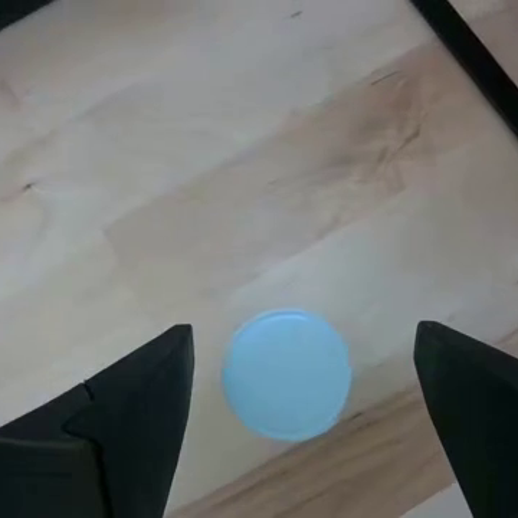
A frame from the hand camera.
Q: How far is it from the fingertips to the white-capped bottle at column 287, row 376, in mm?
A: I estimate 19 mm.
